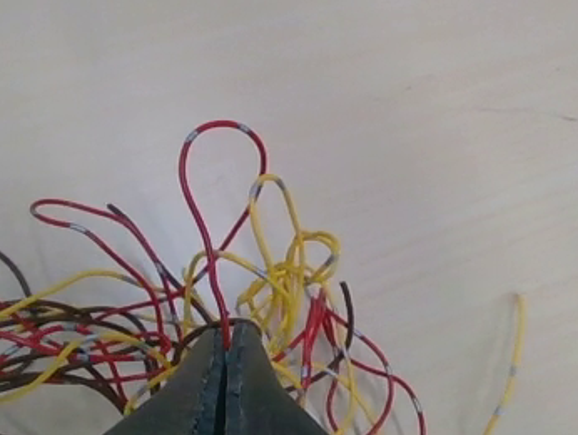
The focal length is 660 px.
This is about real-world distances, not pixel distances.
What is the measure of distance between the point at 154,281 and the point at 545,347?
0.135 m

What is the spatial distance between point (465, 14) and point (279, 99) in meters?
0.091

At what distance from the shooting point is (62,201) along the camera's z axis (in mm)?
227

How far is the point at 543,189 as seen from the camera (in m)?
0.253

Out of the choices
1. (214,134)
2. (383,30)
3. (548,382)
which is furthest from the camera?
(383,30)

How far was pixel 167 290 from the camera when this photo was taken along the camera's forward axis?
215 mm

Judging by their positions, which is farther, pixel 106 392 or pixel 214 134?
pixel 214 134

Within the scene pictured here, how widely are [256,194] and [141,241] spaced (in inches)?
1.74

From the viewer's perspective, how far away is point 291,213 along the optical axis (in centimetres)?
23.5

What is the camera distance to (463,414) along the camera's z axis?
214 millimetres

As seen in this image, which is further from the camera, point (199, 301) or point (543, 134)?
point (543, 134)

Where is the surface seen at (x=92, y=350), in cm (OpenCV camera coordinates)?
(-6.1, 4.1, 20.1)

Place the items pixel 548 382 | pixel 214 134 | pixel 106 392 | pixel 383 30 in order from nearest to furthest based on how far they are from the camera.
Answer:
pixel 106 392 < pixel 548 382 < pixel 214 134 < pixel 383 30

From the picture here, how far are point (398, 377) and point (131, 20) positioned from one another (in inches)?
6.68

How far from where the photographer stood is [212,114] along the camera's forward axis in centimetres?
25.0

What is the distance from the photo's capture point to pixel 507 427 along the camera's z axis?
0.214 metres

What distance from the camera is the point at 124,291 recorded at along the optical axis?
21.7 cm

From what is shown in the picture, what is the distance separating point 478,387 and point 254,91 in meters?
0.134

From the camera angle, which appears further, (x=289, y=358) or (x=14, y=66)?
(x=14, y=66)

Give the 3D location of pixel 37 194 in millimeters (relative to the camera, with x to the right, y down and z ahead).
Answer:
(-88, -8, 227)

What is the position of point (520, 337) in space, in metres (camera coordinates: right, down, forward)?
(0.079, 0.041, 0.227)

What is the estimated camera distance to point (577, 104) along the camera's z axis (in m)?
0.272

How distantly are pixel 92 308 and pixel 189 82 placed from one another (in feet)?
0.312
